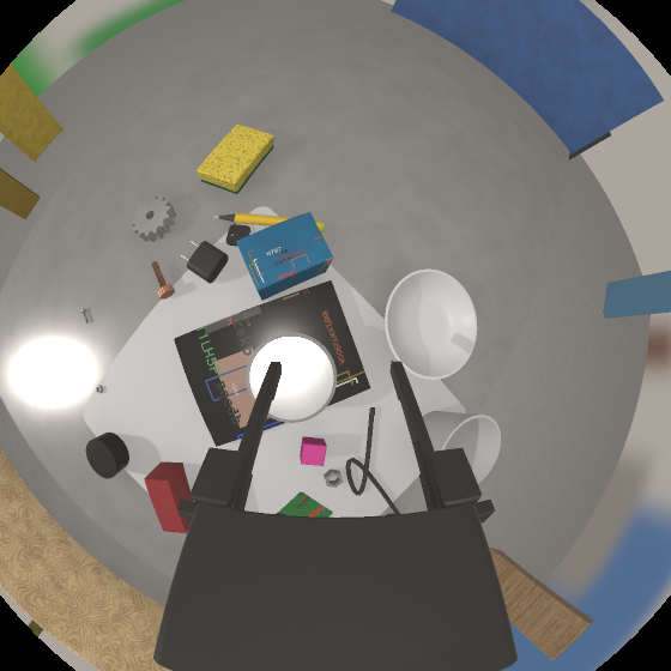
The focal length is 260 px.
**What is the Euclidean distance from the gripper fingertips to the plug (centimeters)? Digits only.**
18.0

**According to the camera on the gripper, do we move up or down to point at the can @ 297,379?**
down

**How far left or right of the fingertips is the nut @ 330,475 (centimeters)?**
left 0.7

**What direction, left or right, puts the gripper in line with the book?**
left

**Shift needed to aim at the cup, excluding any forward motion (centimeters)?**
right 16.4, down 14.2

